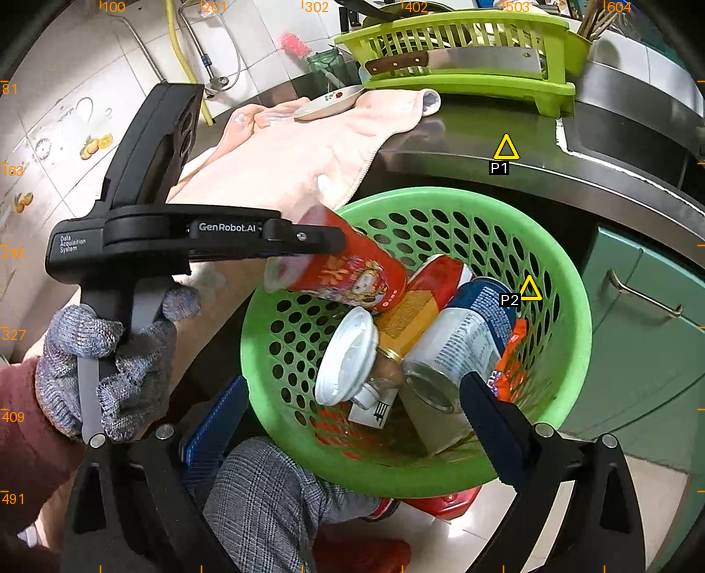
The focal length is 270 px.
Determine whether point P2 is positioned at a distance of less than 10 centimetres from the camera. no
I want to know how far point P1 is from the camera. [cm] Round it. Measured from the camera, point P1 is 23 centimetres away.
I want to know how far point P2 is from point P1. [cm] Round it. The 3D distance between point P2 and point P1 comes to 16 centimetres.
